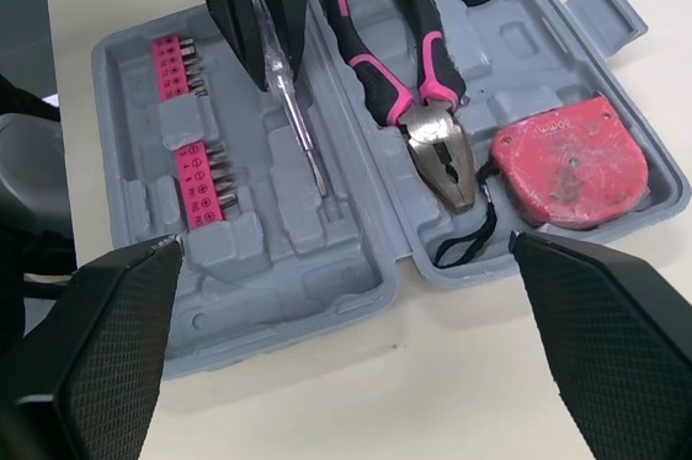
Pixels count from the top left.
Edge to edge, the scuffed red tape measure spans 5.7 cm.
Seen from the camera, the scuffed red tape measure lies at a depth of 21.2 cm.
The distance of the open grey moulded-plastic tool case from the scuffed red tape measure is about 12.5 cm.
